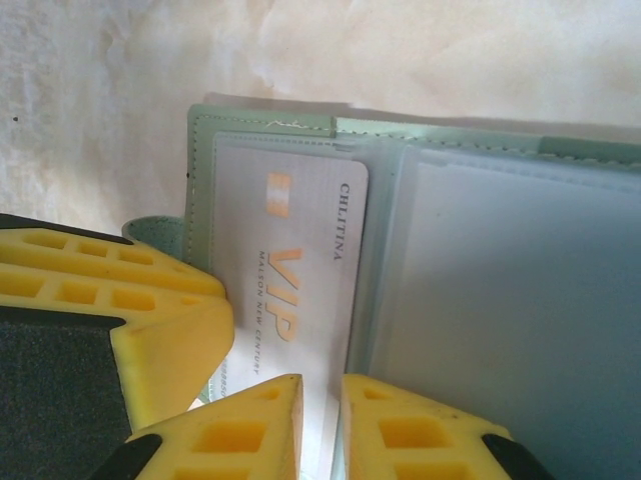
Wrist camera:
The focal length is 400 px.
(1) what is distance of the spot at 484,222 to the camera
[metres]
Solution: 0.073 m.
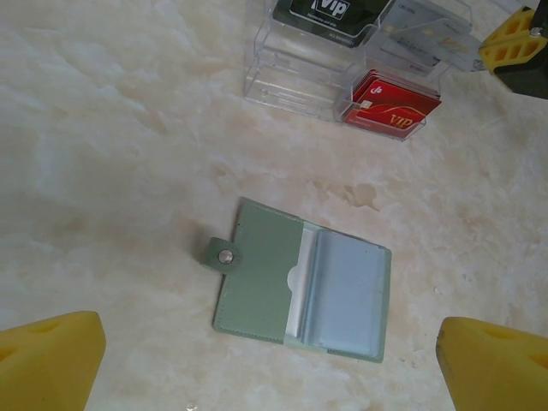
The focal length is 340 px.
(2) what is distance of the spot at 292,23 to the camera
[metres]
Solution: 0.282 m.
